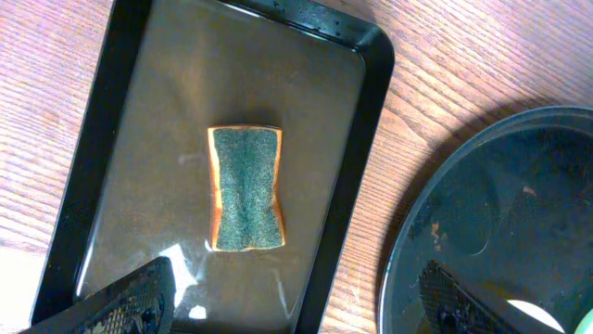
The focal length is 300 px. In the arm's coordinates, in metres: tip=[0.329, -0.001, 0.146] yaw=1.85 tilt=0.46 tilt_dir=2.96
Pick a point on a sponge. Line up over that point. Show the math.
Sponge: at (246, 188)
Where the gripper would land: (258, 203)
Error right in the picture ≈ -0.009 m
Error up in the picture ≈ 0.011 m
Picture right, in the arm's axes = (cos(yaw), sin(yaw)) = (cos(1.85), sin(1.85)) = (-0.276, 0.961)
Picture up, in the arm's axes = (-sin(yaw), cos(yaw)) = (-0.961, -0.276)
Move = error right * picture right + error up * picture up = -0.009 * (-0.276, 0.961) + 0.011 * (-0.961, -0.276) = (-0.008, -0.012) m
Target = tip + move = (0.329, -0.001) + (-0.008, -0.012) = (0.321, -0.013) m
Length of the move = sqrt((-0.008)^2 + (-0.012)^2) = 0.014 m
Lined up to begin with (within 0.02 m)? 0.014 < 0.02, so yes
